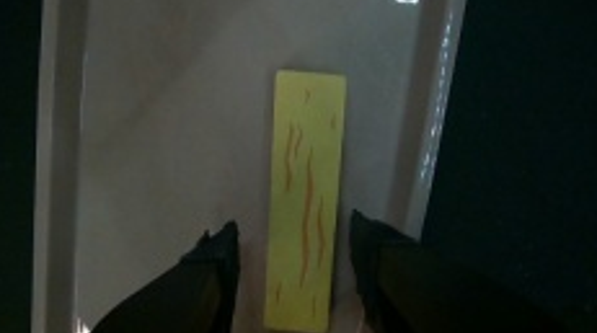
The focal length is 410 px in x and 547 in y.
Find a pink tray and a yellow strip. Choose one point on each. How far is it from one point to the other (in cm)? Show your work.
Pink tray: at (125, 145), depth ≈ 16.1 cm
Yellow strip: at (306, 166), depth ≈ 15.0 cm
Offset in the image plane ≈ 7.1 cm
Depth offset = 16.1 − 15.0 = 1.1 cm
Total distance = √(offset in the image plane² + depth offset²) = √(7.1² + 1.1²) = 7.2 cm
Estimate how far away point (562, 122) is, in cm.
14.8
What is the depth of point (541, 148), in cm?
15.0
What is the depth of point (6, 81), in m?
0.164
